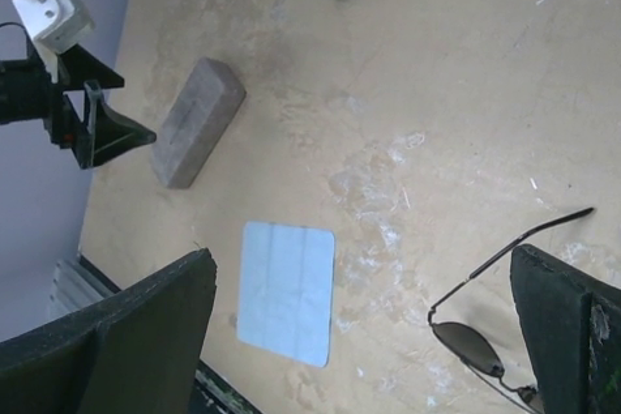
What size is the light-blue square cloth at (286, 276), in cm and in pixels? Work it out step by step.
True size: about 13.6 cm
Opposite edges: (282, 354), (290, 227)
Apparent size = sqrt((290 - 282)^2 + (354 - 227)^2) = 127 px
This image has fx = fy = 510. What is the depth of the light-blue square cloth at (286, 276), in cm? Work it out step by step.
Distance from the camera = focal length * true size / apparent size = 510 * 13.6 / 127 = 54.6 cm
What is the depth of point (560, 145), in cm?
38.0
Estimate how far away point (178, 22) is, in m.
0.692
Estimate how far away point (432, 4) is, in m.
0.452
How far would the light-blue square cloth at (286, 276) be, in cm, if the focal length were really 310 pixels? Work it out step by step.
Distance from the camera = focal length * true size / apparent size = 310 * 13.6 / 127 = 33.2 cm
